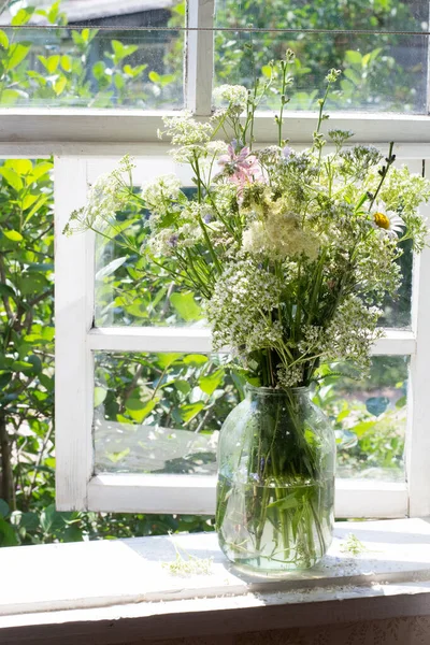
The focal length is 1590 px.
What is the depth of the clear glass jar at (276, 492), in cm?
203.7
